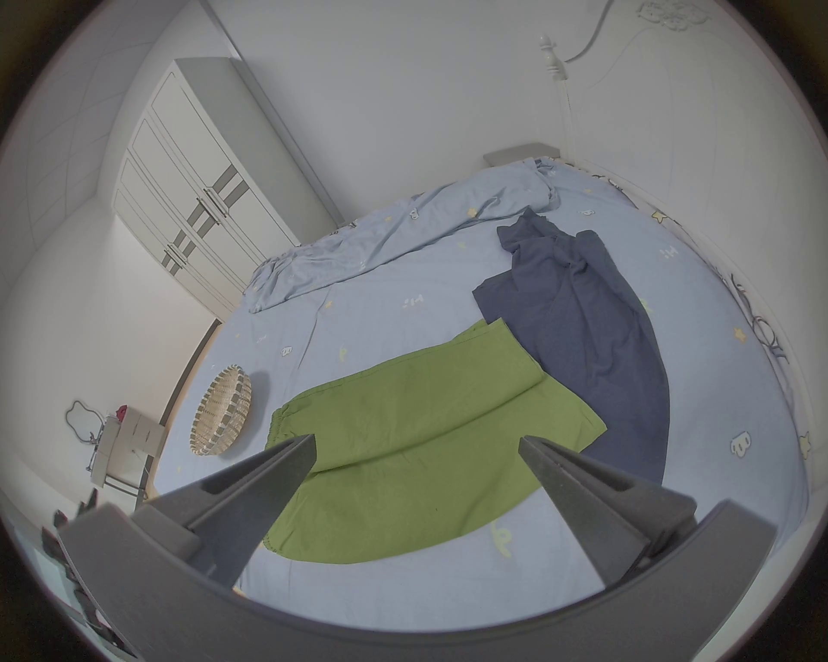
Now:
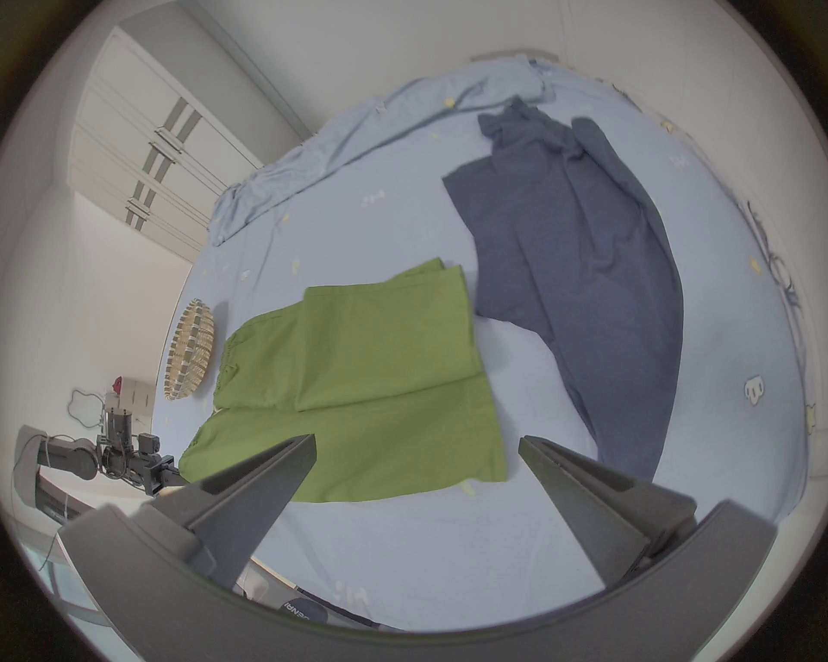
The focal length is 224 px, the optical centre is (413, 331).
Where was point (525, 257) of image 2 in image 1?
[543, 367]
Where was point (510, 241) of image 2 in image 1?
[530, 352]
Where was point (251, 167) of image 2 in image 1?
[288, 242]
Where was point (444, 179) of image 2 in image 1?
[474, 292]
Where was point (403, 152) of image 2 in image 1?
[436, 259]
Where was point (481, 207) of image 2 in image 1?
[506, 321]
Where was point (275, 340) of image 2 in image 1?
[326, 423]
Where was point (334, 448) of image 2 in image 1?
[386, 522]
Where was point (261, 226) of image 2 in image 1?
[303, 307]
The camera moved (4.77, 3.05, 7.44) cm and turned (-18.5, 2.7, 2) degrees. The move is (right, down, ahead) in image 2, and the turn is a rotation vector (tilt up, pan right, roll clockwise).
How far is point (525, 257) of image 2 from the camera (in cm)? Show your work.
In image 1: (543, 367)
Lens distortion: too large to triangulate
Estimated depth ~ 22.8 cm
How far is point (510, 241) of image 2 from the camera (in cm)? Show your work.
In image 1: (530, 352)
Lens distortion: too large to triangulate
Estimated depth ~ 24.5 cm
